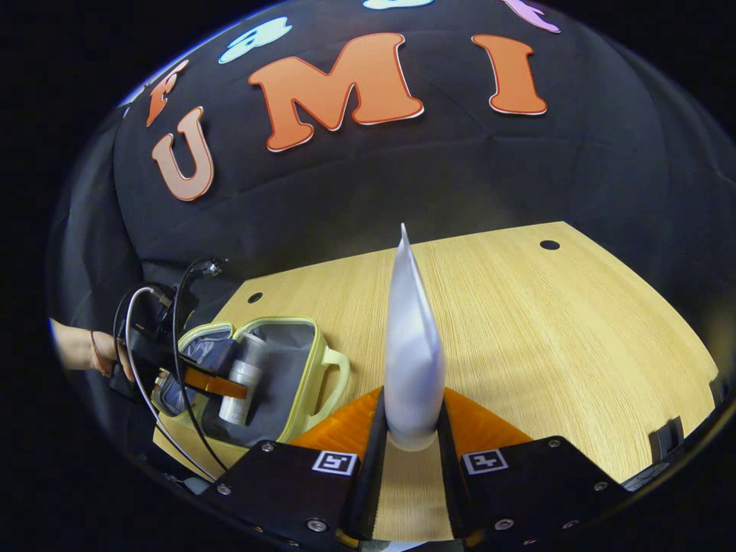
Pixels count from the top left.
> Which is closer: pixel x=476, y=407, pixel x=293, y=322?
pixel x=476, y=407
> Depth reading at the soft tube @ x=412, y=353? Report lengths in meters. No need to be exact.
0.09
> Camera-to-pixel x=530, y=246 range? Report lengths in meters. No need to be exact.
0.53
> Can you tell how far pixel x=438, y=220 is from the camera? Report lengths in meters. No need to be exact.
0.61
> Need depth of pixel x=587, y=387 from the camera. Report lengths in meters. No need to be exact.
0.20
> I want to know how far pixel x=432, y=105 is from the camera. Report lengths in meters. No need to be exact.
0.40
> What depth does the camera see pixel x=487, y=169 at? Report lengths in meters. No need to be exact.
0.49
> how far pixel x=432, y=105 from the soft tube @ x=412, y=353
Report lengths in meters. No need to be exact.
0.55
